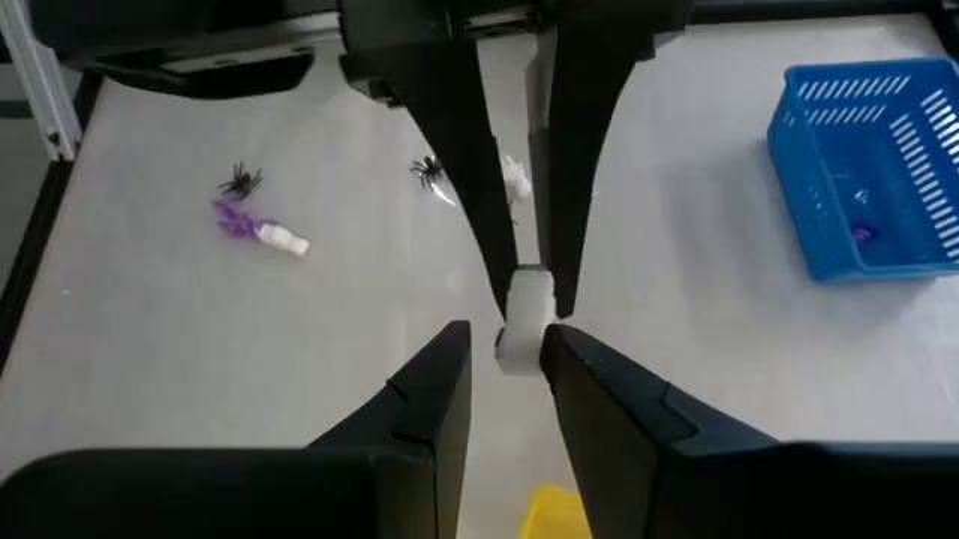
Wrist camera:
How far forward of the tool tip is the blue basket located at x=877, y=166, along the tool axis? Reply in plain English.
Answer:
Along the gripper's pointing direction, the blue basket lies ahead of the fingertips by 26.7 centimetres.
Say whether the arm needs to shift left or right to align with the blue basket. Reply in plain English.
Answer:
For alignment with the blue basket, the direction of travel is right.
